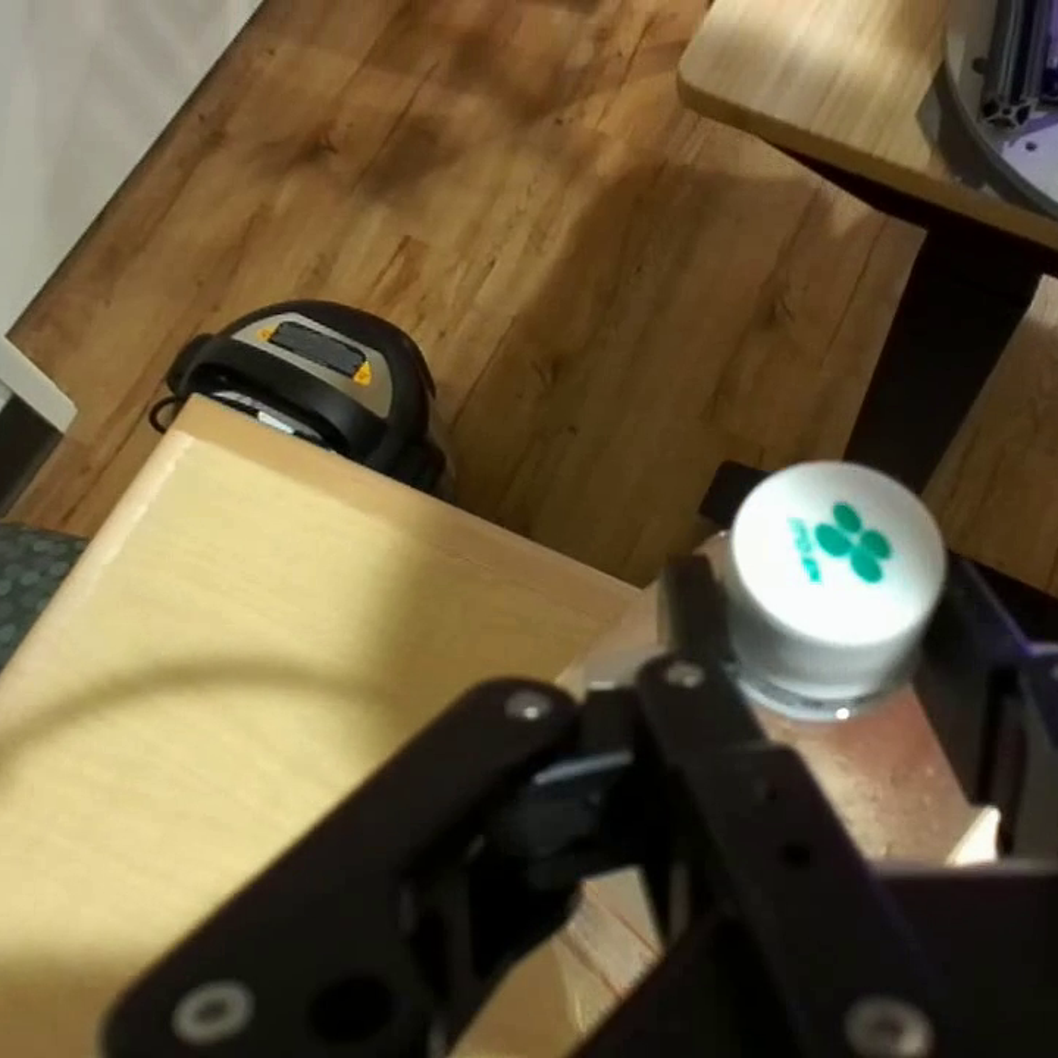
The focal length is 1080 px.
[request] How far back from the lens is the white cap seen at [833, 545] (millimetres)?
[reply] It's roughly 154 millimetres from the lens.
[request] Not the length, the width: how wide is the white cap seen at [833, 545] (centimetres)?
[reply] About 3.0 centimetres, judging by the image.
